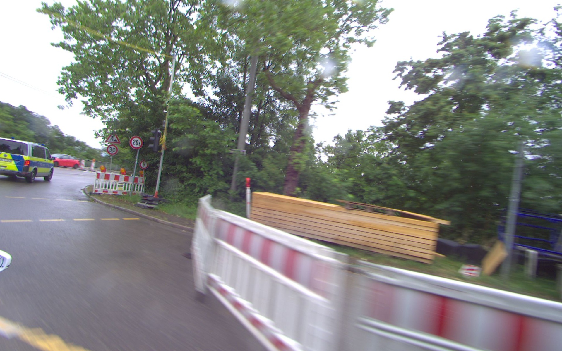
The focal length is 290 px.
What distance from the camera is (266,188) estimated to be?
10471mm

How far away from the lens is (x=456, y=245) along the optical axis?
8.32 metres

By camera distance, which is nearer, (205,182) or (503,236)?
(503,236)

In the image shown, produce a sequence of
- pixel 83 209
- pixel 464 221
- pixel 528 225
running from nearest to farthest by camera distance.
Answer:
pixel 528 225 < pixel 464 221 < pixel 83 209

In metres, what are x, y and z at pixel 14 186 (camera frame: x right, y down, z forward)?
(-12.11, 0.12, 13.06)

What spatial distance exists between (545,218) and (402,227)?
13.4 feet

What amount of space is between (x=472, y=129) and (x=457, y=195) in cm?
315

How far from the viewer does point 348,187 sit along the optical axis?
10.2 metres

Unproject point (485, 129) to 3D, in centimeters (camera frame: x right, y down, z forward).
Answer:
(530, -134, 751)

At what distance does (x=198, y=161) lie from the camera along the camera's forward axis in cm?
1141

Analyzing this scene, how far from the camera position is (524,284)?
642 centimetres

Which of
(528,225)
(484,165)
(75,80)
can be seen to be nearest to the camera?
(528,225)

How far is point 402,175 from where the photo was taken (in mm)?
12993

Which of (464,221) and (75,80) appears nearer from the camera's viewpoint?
(464,221)

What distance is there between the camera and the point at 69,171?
30483 millimetres

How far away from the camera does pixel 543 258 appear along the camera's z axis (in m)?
7.14

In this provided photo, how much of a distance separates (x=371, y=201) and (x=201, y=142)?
7.13m

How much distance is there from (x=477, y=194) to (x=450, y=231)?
1.87 m

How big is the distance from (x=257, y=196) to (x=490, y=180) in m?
6.43

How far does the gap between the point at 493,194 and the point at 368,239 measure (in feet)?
11.7

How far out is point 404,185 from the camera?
11315mm

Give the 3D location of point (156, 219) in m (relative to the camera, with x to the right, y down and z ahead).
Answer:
(-3.88, 1.08, 8.91)

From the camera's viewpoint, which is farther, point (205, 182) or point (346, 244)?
point (205, 182)
